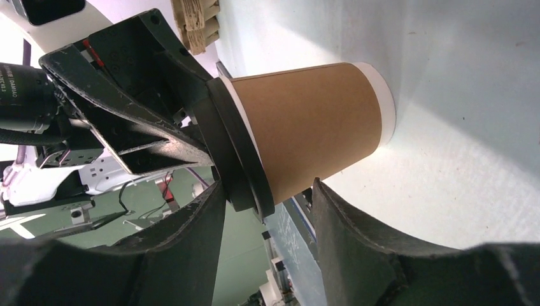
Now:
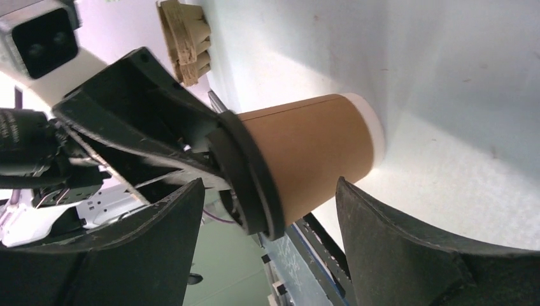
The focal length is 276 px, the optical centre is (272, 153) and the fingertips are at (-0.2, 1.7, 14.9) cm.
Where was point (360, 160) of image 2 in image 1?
[365, 137]
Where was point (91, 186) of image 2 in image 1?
[91, 149]
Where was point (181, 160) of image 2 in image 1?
[166, 129]
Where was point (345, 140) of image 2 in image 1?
[351, 115]
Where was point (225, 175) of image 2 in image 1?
[207, 150]
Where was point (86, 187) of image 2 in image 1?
[86, 150]
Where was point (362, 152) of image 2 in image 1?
[368, 127]
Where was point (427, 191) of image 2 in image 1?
[447, 178]
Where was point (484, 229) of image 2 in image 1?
[513, 226]
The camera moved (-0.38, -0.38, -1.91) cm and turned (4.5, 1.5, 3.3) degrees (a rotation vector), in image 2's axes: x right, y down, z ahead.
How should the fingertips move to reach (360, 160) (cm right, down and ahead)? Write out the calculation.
In image 1: (365, 137)
Lens distortion: small
With the camera's turn undone = (365, 137) rotated by (-4.5, -1.5, -3.3) degrees = (356, 154)
Shift in y = 154 − 160 = -6 px, too small to triangulate
Depth ≈ 18.3 cm
Right of the camera = (x − centre x) × depth ÷ focal length = (360 − 272) × 18.3 ÷ 276 = 5.8 cm
Down from the camera = (y − centre y) × depth ÷ focal length = (160 − 153) × 18.3 ÷ 276 = 0.5 cm
Offset = (right, down, depth) − fingertips = (5.8, 0.5, 18.3) − (-0.2, 1.7, 14.9) = (6.0, -1.2, 3.4) cm
Would the fingertips close on that exact spot? no
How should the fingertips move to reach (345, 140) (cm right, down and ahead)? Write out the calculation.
In image 1: (351, 115)
Lens distortion: small
With the camera's turn undone = (351, 115) rotated by (-4.5, -1.5, -3.3) degrees = (341, 133)
Shift in y = 133 − 140 = -7 px, too small to triangulate
Depth ≈ 17.4 cm
Right of the camera = (x − centre x) × depth ÷ focal length = (345 − 272) × 17.4 ÷ 276 = 4.6 cm
Down from the camera = (y − centre y) × depth ÷ focal length = (140 − 153) × 17.4 ÷ 276 = -0.8 cm
Offset = (right, down, depth) − fingertips = (4.6, -0.8, 17.4) − (-0.2, 1.7, 14.9) = (4.8, -2.5, 2.5) cm
Would the fingertips close on that exact spot? no
